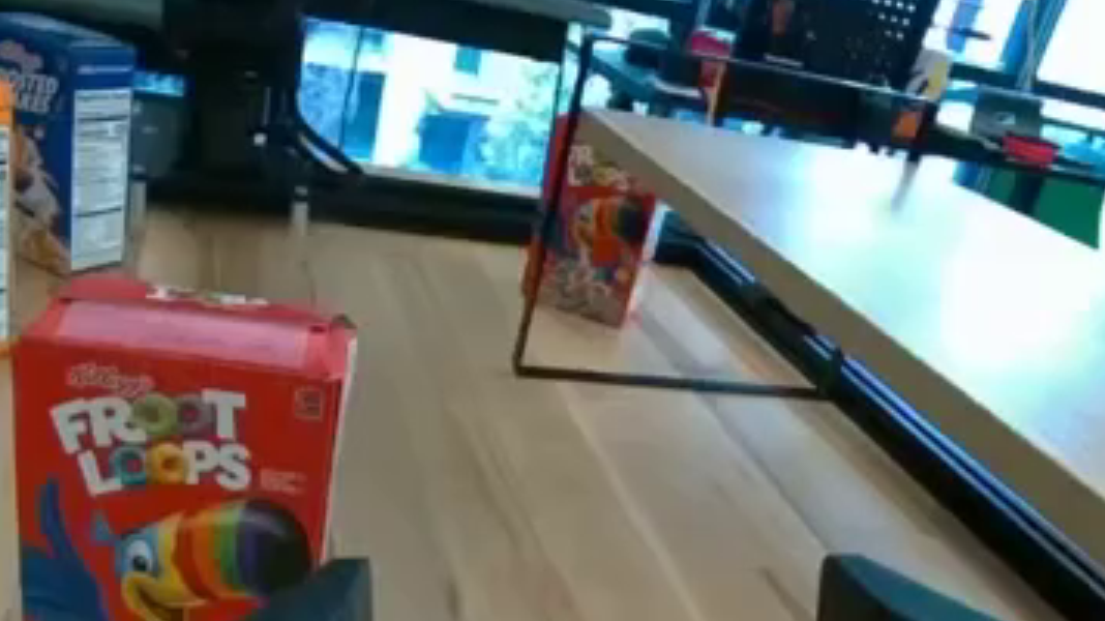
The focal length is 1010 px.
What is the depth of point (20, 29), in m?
0.507
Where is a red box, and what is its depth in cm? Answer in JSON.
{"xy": [178, 386], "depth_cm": 22.7}
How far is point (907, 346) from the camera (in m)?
0.261
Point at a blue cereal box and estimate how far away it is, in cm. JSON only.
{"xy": [69, 66], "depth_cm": 50.0}
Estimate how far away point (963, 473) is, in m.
0.525
